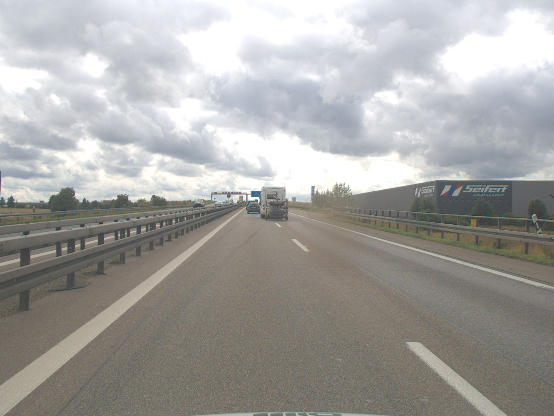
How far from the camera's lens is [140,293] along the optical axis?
30.7ft

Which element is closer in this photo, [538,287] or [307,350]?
[307,350]

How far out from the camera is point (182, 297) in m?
9.03

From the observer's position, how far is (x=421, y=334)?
6.69 m

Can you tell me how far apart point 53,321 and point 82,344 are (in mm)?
1375

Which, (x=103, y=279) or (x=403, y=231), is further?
(x=403, y=231)

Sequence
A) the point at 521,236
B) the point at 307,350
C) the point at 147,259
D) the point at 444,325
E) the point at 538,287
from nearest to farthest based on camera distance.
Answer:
the point at 307,350 < the point at 444,325 < the point at 538,287 < the point at 147,259 < the point at 521,236

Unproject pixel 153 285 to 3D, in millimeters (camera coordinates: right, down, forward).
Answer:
(-2273, 1367, 10301)

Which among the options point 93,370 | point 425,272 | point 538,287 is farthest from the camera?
point 425,272

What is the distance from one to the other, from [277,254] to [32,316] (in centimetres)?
946

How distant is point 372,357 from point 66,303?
16.2 feet

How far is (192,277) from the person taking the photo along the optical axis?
11394 millimetres

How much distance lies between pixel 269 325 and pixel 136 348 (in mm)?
1787

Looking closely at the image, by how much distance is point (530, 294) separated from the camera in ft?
32.0

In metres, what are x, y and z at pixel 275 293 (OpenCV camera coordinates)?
(-0.03, 1.39, 9.60)

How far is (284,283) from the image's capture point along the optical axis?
10.8 metres

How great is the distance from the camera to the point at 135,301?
862cm

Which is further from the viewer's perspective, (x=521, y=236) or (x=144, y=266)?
(x=521, y=236)

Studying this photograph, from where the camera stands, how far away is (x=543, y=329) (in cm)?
703

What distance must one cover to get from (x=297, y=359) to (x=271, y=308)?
2678 millimetres

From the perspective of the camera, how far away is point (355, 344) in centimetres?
615

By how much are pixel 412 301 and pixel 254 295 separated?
8.45ft

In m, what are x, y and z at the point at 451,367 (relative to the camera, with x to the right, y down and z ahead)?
(1.66, 1.44, 5.34)
